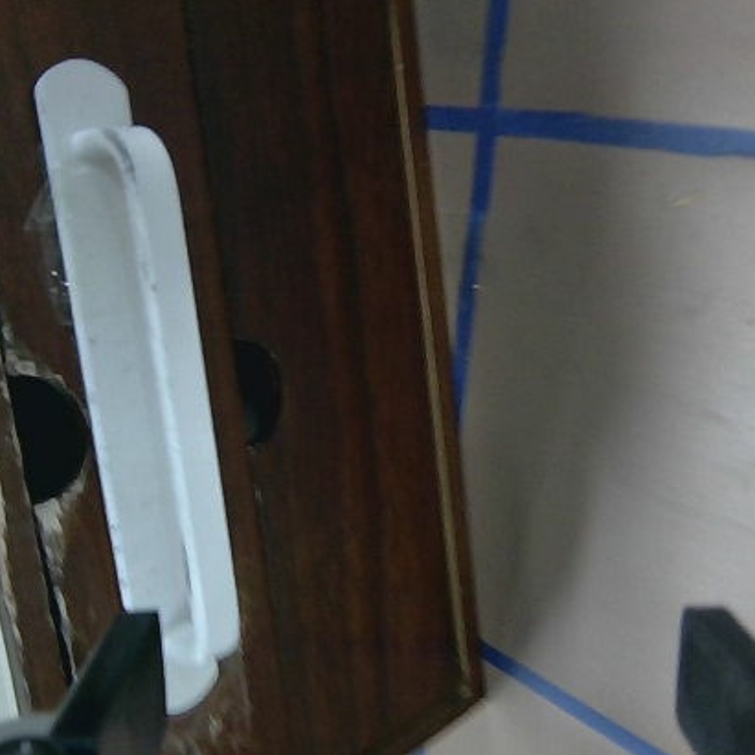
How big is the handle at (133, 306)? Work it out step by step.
Physical span ≈ 20.6 cm
Edges: (92, 63), (200, 699)
Span in the image = √((200 - 92)² + (699 - 63)²) = 645 px
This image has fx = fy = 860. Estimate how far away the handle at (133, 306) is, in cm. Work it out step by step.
Depth = focal length · physical span / span in the image = 860 · 20.6 / 645 = 27.5 cm
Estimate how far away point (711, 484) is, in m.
0.31
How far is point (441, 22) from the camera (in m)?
0.35
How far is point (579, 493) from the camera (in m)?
0.35
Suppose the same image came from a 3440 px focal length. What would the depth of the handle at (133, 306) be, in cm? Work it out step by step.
Depth = focal length · physical span / span in the image = 3440 · 20.6 / 645 = 109.9 cm
